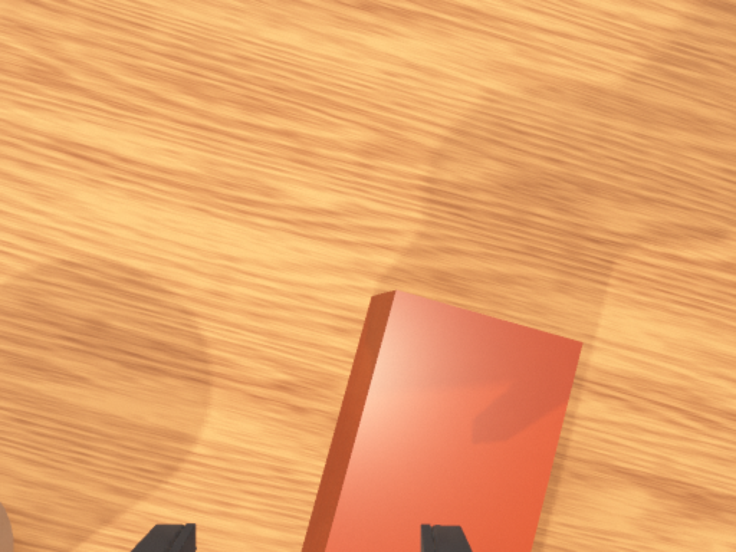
The distance between the lens and the block near (443, 430) is 18.0 centimeters.
The camera is separated from the point at (462, 247) by 26.2 centimeters.
The Euclidean distance from the block near (443, 430) to the point at (48, 7) measures 22.0 centimeters.
In this image, the depth of the point at (595, 508) is roughly 26.1 centimeters.
The point at (48, 7) appears at a camera distance of 25.3 centimeters.
In camera coordinates, the point at (20, 452) has a depth of 24.4 centimeters.
